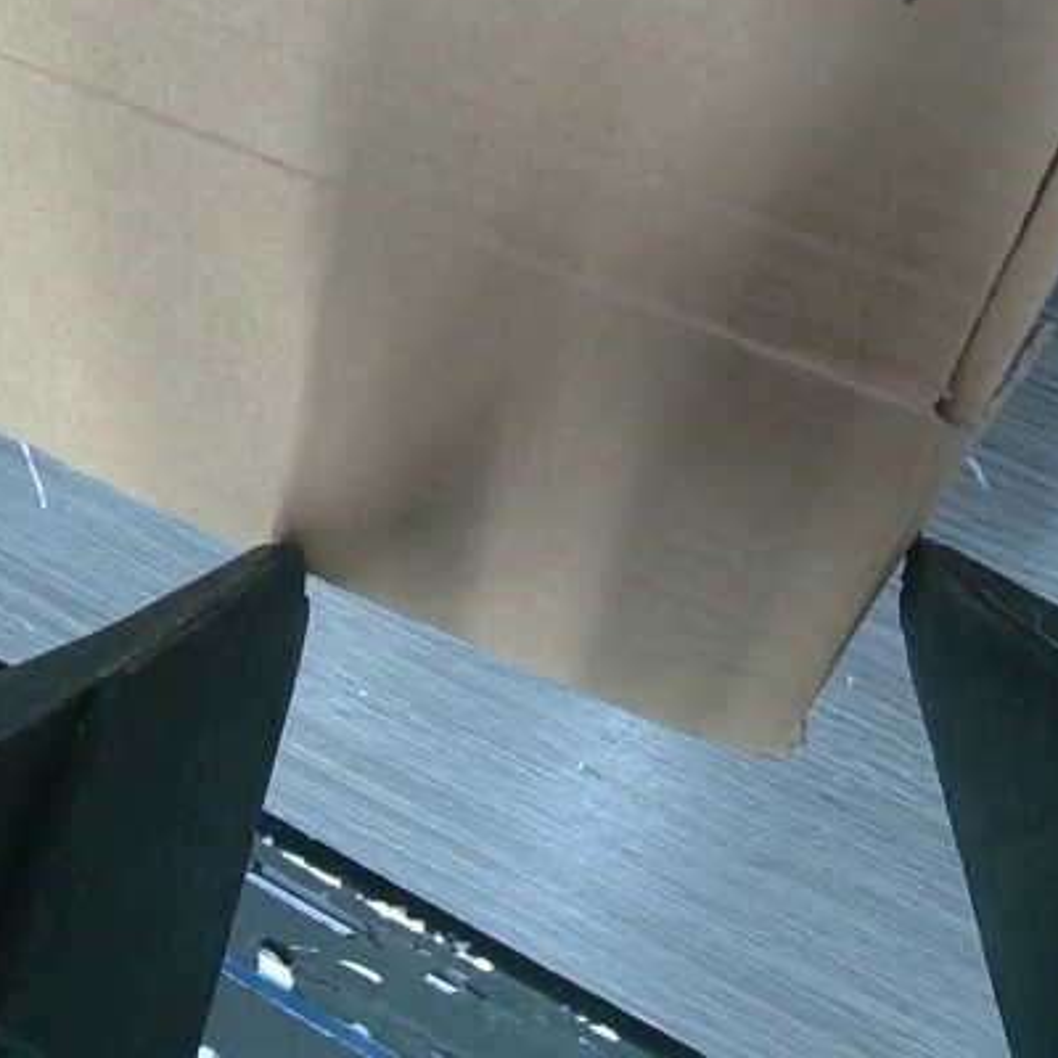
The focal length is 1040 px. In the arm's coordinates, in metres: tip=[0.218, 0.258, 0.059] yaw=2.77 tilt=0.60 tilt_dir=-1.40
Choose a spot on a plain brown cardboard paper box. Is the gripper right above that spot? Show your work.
Plain brown cardboard paper box: at (548, 199)
Going straight down, the gripper lands at: (592, 559)
Error right in the image ≈ 0.003 m
Error up in the image ≈ 0.054 m
Image right, in the arm's axes = (cos(yaw), sin(yaw)) = (cos(2.77), sin(2.77)) = (-0.932, 0.363)
Image up, in the arm's axes = (-sin(yaw), cos(yaw)) = (-0.363, -0.932)
Move = error right × image right + error up × image up = 0.003 × (-0.932, 0.363) + 0.054 × (-0.363, -0.932) = (-0.022, -0.049) m
Target = tip + move = (0.218, 0.258) + (-0.022, -0.049) = (0.196, 0.209) m
Length of the move = √((-0.022)² + (-0.049)²) = 0.054 m
Lined up (within 0.02 m)? 0.054 ≥ 0.02, so no
